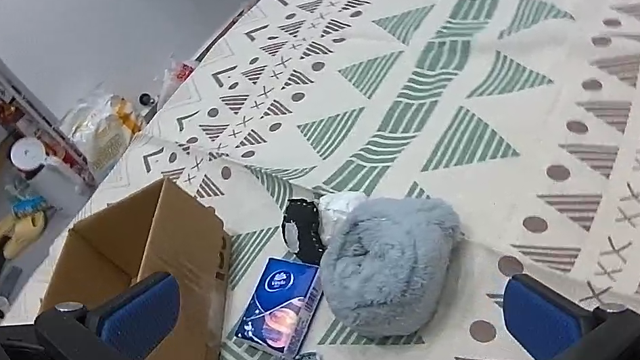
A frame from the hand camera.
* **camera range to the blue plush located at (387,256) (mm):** 291
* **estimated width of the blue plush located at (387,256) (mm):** 76
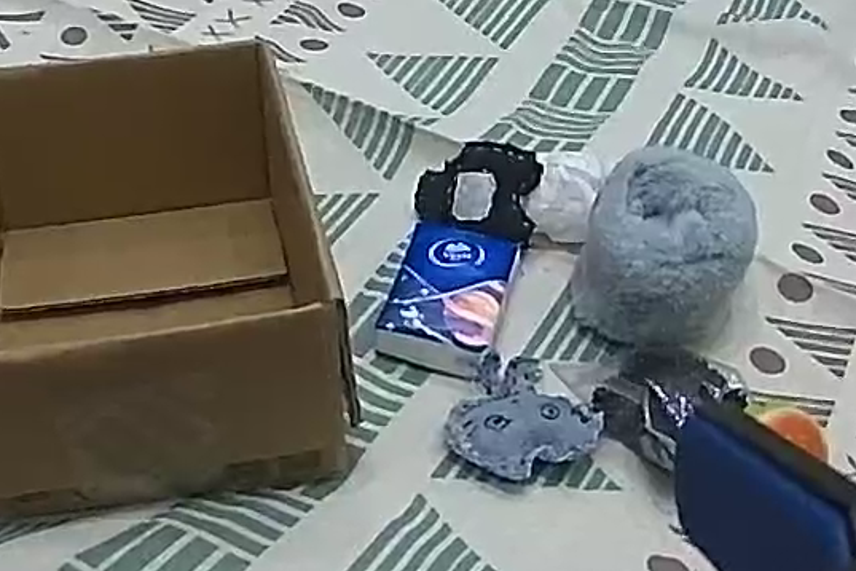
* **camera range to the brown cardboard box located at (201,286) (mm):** 555
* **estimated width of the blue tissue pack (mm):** 49
